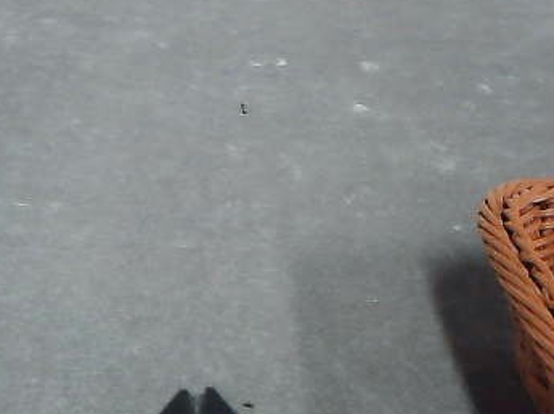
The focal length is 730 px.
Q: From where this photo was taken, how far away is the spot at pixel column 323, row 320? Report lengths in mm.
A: around 320 millimeters
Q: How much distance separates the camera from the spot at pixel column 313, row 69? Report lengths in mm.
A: around 552 millimeters
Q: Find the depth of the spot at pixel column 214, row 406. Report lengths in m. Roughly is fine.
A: around 0.12 meters
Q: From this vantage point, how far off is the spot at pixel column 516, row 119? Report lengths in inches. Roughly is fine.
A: around 20 inches
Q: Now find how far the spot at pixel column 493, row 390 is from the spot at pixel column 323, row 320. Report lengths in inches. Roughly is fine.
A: around 3 inches
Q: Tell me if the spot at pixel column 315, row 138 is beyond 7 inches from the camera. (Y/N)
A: Y
